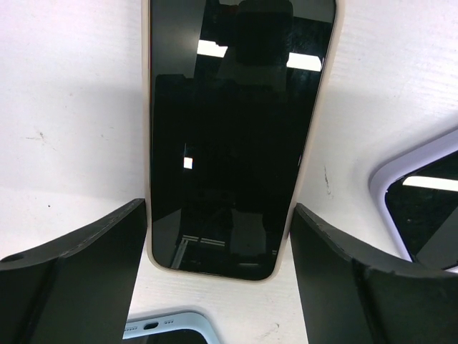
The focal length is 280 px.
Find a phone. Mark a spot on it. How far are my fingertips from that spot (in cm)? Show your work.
Where the fingertips would meet: pixel (218, 207), depth ≈ 14.9 cm
Phone: pixel (236, 143), depth ≈ 12.4 cm
Ahead = object depth - fingertip depth = 12.4 - 14.9 = -2.5 cm
Right of the fingertips ≈ 0.9 cm
Down from the fingertips ≈ -3.1 cm
Total distance = sqrt(ahead^2 + right^2 + down^2) = sqrt((-2.5)^2 + 0.9^2 + (-3.1)^2) = 4.1 cm
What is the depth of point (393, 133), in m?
0.130
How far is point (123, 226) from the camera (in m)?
0.113
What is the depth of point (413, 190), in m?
0.131
